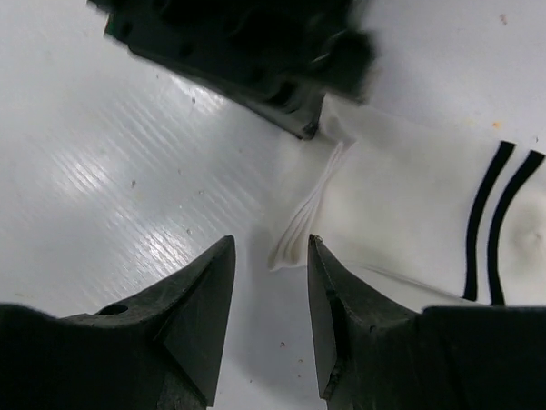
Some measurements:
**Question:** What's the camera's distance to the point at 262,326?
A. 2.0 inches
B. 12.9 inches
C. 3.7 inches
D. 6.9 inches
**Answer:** D

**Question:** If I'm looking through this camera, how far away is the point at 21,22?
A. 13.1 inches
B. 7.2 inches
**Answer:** B

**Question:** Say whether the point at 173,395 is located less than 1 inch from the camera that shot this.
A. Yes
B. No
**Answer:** B

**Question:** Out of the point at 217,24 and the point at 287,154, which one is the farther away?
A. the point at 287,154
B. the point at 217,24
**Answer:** A

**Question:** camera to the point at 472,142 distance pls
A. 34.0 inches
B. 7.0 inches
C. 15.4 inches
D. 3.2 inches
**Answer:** B

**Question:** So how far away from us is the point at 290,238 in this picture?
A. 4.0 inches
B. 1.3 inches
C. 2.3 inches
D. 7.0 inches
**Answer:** D

